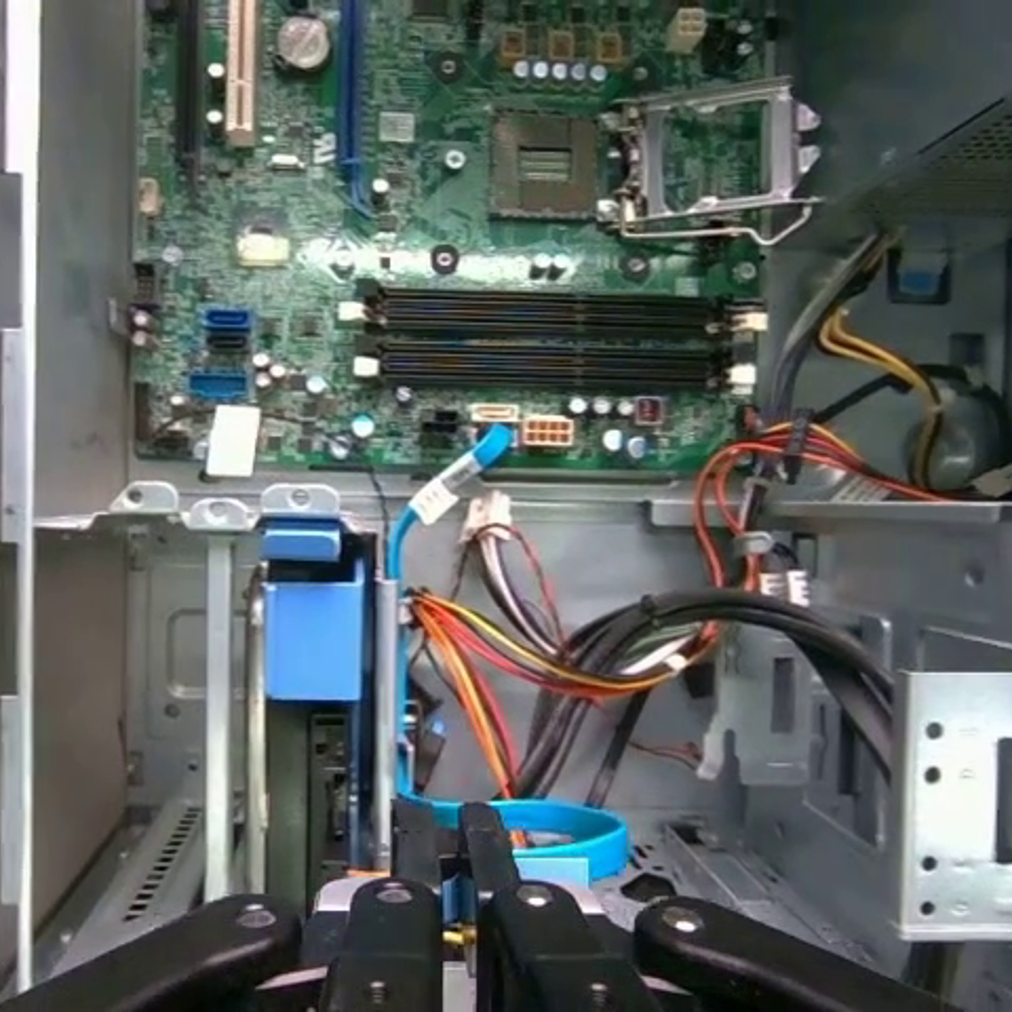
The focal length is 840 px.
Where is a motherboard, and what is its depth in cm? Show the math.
Pixel: (416, 241)
Edges: (138, 238), (757, 238)
Size in the image = 757 - 138 = 619 px
Real size ~ 24.2 cm
Distance from the camera = focal length * real size / size in the image = 840 * 24.2 / 619 = 32.8 cm
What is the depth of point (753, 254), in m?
0.327
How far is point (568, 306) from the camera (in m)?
0.321
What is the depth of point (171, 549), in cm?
33.8
